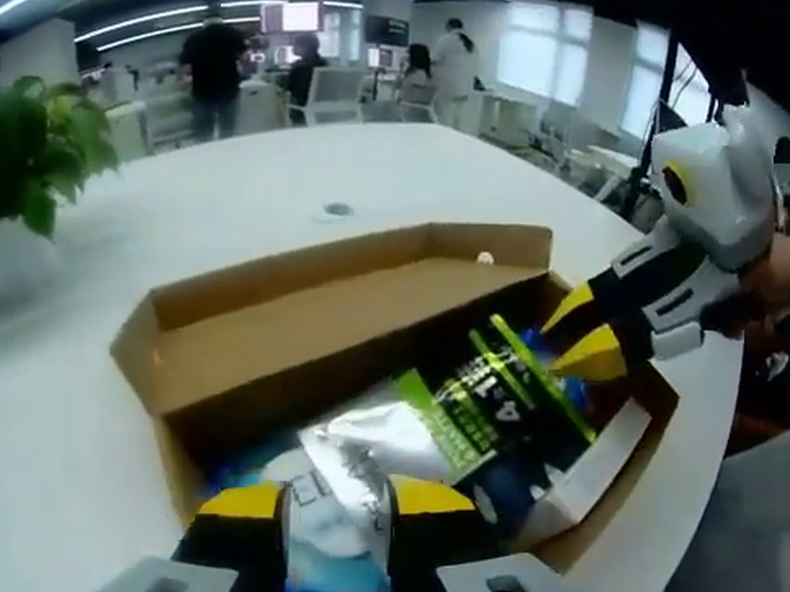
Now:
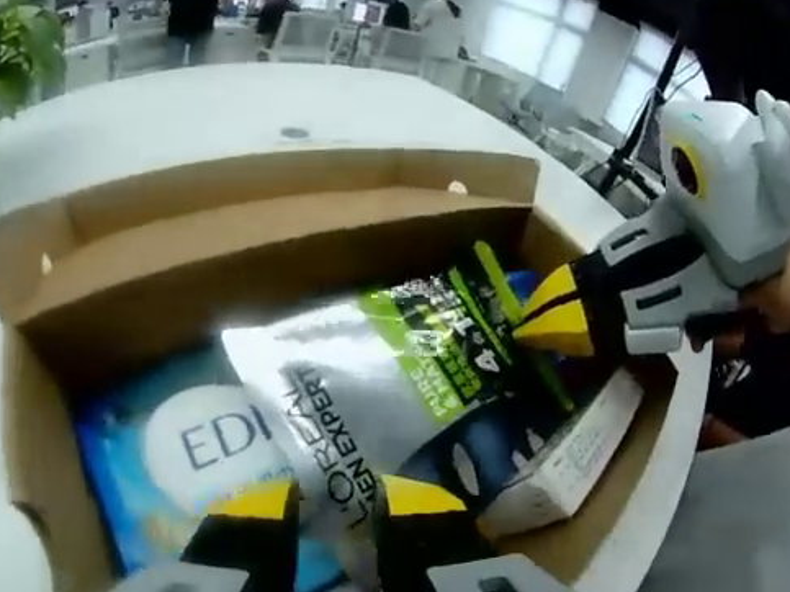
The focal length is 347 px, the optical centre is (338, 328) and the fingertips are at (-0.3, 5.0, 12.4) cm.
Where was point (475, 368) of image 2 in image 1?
[494, 423]
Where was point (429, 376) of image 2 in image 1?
[451, 438]
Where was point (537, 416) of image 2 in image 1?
[557, 452]
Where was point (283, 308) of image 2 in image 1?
[342, 390]
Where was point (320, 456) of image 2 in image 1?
[369, 504]
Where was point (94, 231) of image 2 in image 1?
[179, 321]
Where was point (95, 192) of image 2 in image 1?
[178, 291]
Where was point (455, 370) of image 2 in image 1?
[474, 430]
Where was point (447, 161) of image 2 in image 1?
[473, 233]
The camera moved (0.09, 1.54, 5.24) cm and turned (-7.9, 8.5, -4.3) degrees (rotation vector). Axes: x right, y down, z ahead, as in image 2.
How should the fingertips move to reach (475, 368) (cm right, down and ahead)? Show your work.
Same point in image 1: (494, 423)
Lens distortion: too large to triangulate
Depth by eye ~ 15.6 cm
Right of the camera ~ 6.6 cm
Down from the camera ~ 2.0 cm
From the fingertips = (right, down, depth) - fingertips = (6.6, 2.0, 15.6) - (-0.3, 5.0, 12.4) = (6.9, -3.0, 3.2) cm
Between the fingers? no
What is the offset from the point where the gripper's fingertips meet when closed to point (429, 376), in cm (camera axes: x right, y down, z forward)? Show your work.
Same point in image 1: (451, 438)
Lens distortion: too large to triangulate
Depth by eye ~ 14.7 cm
Right of the camera ~ 4.0 cm
Down from the camera ~ 2.1 cm
From the fingertips = (right, down, depth) - fingertips = (4.0, 2.1, 14.7) - (-0.3, 5.0, 12.4) = (4.3, -2.9, 2.3) cm
Between the fingers? no
